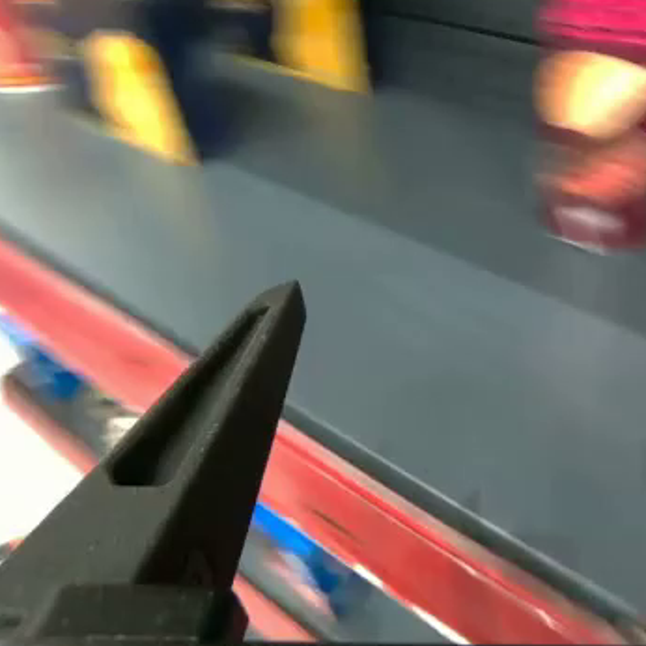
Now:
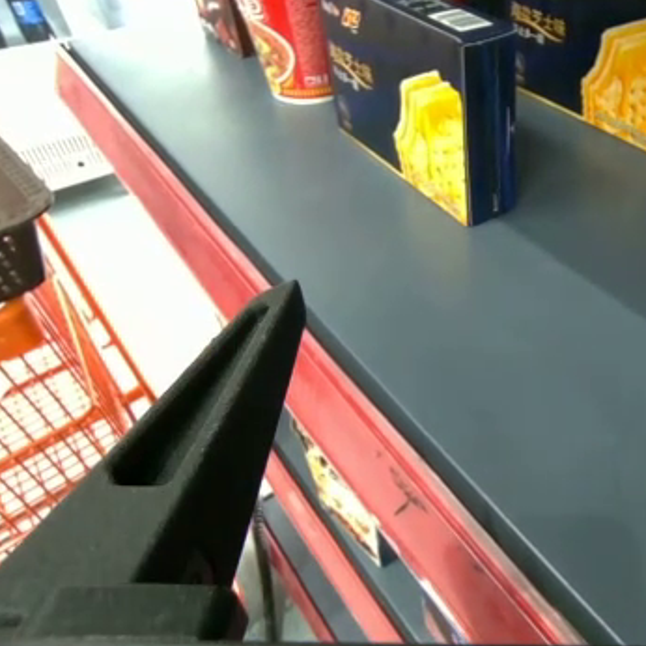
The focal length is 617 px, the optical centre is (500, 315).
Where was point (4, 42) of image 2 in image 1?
out of view
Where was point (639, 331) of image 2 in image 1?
[339, 222]
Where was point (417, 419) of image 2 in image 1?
[147, 313]
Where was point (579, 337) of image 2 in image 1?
[289, 233]
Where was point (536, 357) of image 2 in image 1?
[252, 253]
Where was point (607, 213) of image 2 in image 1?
[319, 144]
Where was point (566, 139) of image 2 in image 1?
[286, 93]
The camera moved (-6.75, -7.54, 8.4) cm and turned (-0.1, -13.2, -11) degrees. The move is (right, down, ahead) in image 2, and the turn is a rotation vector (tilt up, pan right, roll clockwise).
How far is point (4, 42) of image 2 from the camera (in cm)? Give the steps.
Same point in image 1: out of view, so can't triangulate
Depth ≈ 158.5 cm
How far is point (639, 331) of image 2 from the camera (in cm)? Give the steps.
Same point in image 1: (339, 222)
Lens distortion: small
With the camera's turn undone = (339, 222) rotated by (0.1, 13.2, 11) degrees = (504, 209)
Parallax in x = 504 - 639 = -135 px
Pixels from centre = 504 - 500 = 4 px
Depth = (focal length * move right - pixels from centre * move ahead) / parallax = (617 * (-6.75) - 4 * 8.4) / (-135) = (-4164.75 - 33.6) / (-135) = -4198.35 / (-135) = 31.1 cm
